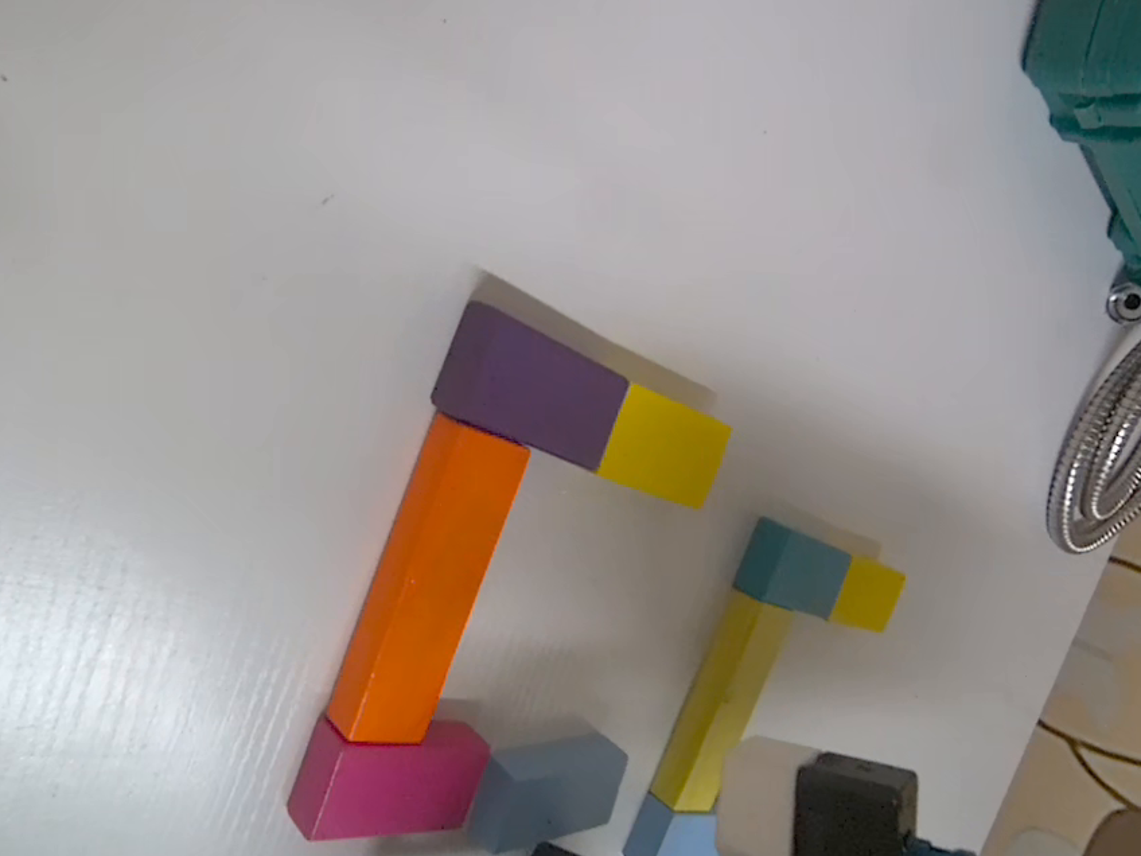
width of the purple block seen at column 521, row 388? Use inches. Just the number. 1.1
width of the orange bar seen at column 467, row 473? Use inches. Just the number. 1.2
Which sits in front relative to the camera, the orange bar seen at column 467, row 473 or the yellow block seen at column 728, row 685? orange bar
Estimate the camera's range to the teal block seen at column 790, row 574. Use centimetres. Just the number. 36.8
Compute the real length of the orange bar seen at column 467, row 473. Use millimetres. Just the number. 88
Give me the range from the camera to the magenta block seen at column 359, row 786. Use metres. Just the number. 0.257
